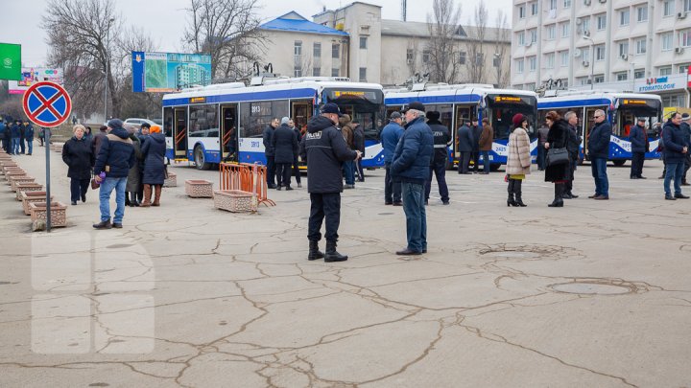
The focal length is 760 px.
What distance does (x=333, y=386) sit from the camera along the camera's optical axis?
4.53 m

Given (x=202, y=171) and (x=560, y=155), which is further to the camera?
(x=202, y=171)

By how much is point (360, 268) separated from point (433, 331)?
2847 millimetres

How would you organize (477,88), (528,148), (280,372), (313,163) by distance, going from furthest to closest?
(477,88) → (528,148) → (313,163) → (280,372)

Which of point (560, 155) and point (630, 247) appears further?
point (560, 155)

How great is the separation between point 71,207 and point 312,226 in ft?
28.9

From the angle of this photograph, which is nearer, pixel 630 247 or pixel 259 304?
pixel 259 304

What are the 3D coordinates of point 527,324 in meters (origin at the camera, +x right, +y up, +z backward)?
(1.40, -1.00, -5.82)

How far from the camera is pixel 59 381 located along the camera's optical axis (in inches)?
186

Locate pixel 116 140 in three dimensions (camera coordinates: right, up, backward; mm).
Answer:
(-3751, 881, -12430)

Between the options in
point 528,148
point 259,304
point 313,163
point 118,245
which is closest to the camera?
point 259,304

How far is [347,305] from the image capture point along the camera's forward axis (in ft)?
21.8

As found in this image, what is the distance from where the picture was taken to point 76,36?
2189 inches

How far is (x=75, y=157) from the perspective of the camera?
16.5 meters

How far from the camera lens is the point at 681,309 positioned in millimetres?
6168

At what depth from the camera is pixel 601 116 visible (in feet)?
50.2

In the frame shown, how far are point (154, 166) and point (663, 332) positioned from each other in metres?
11.9

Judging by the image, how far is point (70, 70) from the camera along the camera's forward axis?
55.4 meters

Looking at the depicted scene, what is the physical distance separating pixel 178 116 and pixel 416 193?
2303 cm

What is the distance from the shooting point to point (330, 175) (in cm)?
876

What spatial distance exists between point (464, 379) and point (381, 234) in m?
6.68

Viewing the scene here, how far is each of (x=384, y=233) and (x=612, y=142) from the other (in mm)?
21514

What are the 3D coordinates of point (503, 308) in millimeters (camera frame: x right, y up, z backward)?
(1329, -962, -6387)
